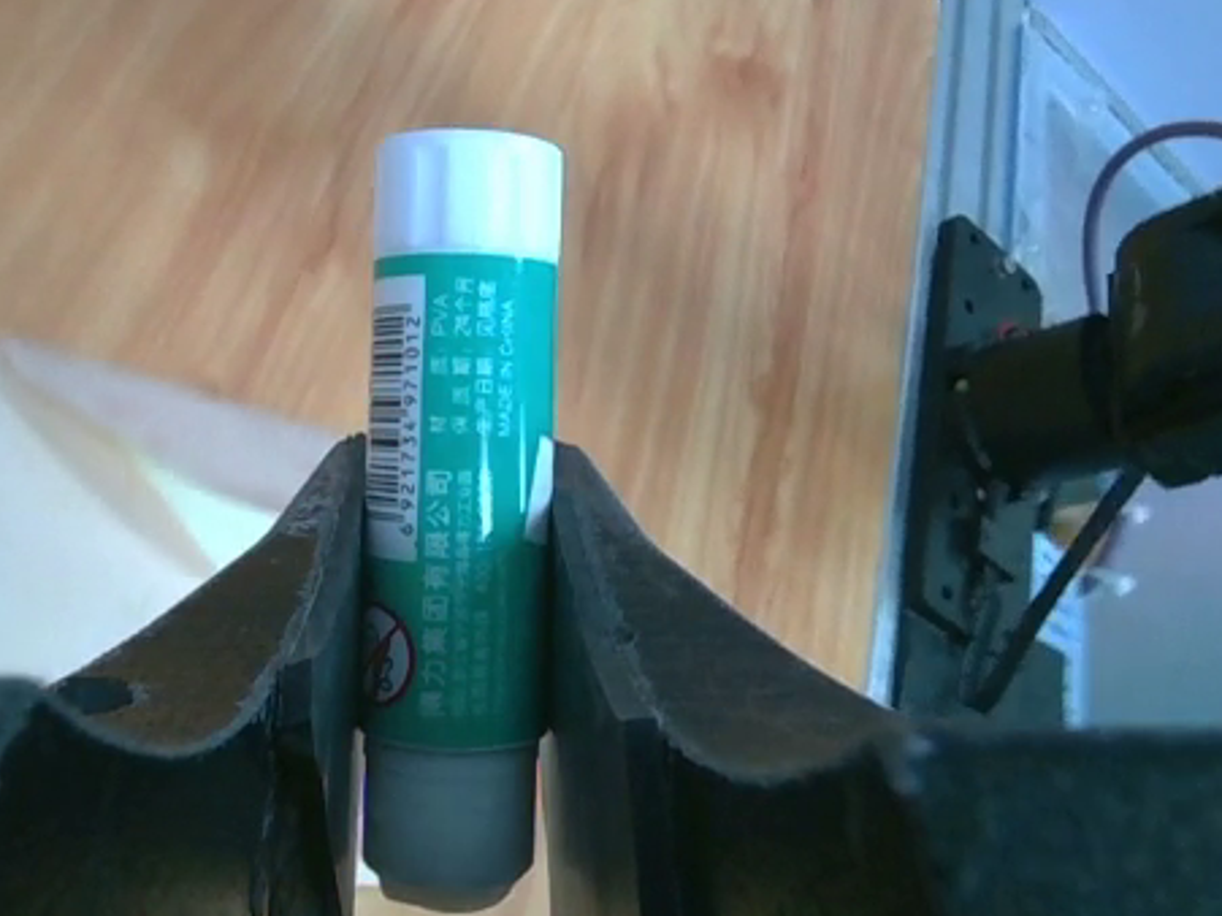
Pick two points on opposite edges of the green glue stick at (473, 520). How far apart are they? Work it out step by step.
Actual size ≈ 1.7 cm
Endpoints: (368, 517), (546, 523)
Apparent size = sqrt((546 - 368)^2 + (523 - 517)^2) = 178 px
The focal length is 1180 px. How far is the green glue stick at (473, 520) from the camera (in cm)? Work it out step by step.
Distance = focal length * actual size / apparent size = 1180 * 1.7 / 178 = 11.3 cm
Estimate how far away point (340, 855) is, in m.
0.097
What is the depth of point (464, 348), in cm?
11.3
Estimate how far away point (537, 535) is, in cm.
11.5
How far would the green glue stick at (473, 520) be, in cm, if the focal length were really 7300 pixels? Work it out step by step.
Distance = focal length * actual size / apparent size = 7300 * 1.7 / 178 = 69.7 cm
